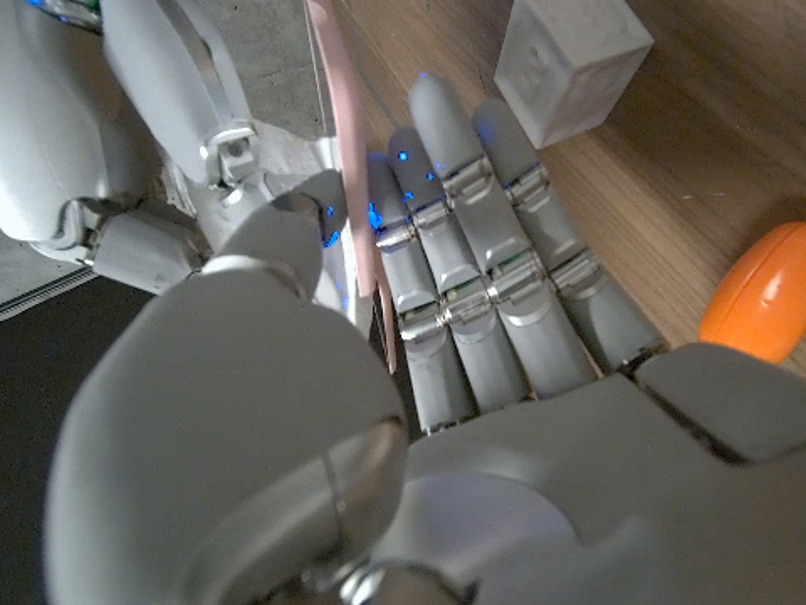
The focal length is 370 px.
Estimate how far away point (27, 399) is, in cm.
69.7
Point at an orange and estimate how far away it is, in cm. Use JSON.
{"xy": [763, 289], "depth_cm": 16.3}
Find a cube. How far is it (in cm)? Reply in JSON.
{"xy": [570, 68], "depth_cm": 18.3}
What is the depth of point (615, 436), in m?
0.061
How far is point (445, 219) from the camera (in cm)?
10.9
